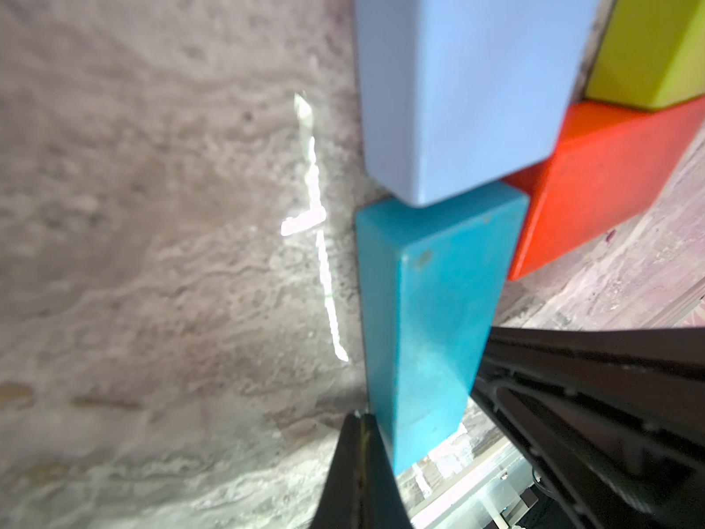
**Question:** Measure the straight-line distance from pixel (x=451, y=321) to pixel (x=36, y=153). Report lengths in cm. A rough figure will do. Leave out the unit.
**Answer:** 7

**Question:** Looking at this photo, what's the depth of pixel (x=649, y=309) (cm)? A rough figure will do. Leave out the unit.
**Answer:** 27

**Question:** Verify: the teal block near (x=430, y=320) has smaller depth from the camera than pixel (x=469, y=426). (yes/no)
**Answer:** yes

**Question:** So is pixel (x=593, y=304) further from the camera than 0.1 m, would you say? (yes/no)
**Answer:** yes

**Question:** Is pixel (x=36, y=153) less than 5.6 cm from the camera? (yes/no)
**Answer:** yes

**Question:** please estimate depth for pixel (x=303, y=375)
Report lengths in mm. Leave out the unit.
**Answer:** 72

